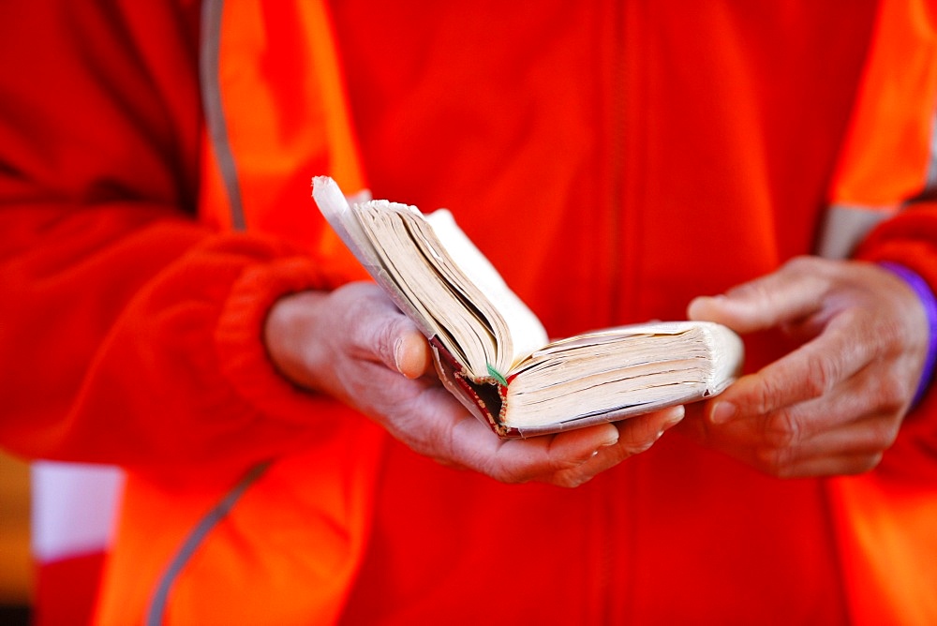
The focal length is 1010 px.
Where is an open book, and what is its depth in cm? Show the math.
Location: (515, 337)
Edges: (313, 195), (714, 394)
Apparent size = √((714 − 313)² + (394 − 195)²) = 448 px
True size ≈ 17.5 cm
Depth = focal length × true size / apparent size = 1010 × 17.5 / 448 = 39.5 cm
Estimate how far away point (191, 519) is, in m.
0.563
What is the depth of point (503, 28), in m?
0.554
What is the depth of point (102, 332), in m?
0.555
